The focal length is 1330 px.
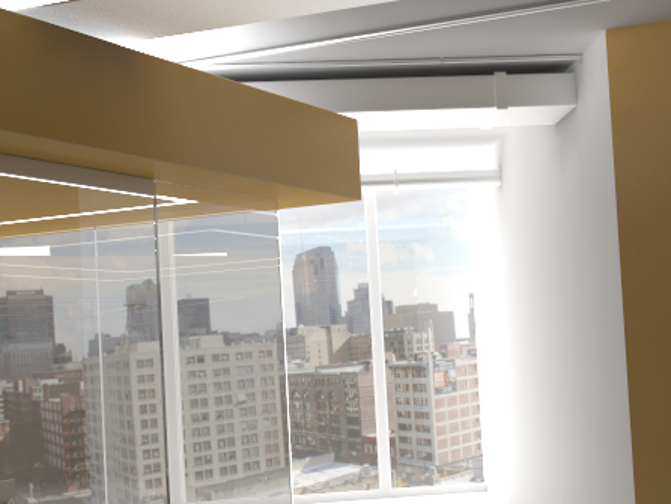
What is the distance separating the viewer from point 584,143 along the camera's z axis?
38.4ft

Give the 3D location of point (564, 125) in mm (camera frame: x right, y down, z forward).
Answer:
(2161, -1193, 12477)

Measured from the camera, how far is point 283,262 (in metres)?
18.6

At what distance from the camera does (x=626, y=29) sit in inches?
422

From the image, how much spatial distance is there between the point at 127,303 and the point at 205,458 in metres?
1.42

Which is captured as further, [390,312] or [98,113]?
[390,312]

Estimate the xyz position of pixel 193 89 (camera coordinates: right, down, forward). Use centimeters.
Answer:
(-97, -111, 931)

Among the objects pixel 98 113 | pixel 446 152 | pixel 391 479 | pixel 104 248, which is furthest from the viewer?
pixel 391 479

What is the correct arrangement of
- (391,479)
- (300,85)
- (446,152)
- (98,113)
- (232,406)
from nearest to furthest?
(98,113), (232,406), (300,85), (446,152), (391,479)

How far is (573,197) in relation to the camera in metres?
12.2

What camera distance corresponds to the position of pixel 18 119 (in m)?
7.70

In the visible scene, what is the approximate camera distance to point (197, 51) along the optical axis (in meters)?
11.1

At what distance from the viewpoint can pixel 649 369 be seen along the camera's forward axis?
34.4 feet

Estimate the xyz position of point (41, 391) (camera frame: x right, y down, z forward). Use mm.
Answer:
(-1812, 868, 8420)

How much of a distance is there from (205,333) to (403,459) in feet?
29.2

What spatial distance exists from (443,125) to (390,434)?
22.6 ft

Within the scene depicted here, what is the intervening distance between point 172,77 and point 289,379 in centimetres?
988

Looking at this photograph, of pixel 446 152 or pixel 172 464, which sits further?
pixel 446 152

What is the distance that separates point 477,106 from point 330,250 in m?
7.04

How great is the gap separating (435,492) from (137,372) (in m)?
9.83

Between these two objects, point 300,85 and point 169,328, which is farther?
point 300,85

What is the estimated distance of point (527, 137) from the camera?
1437 cm

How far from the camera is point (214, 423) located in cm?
1007
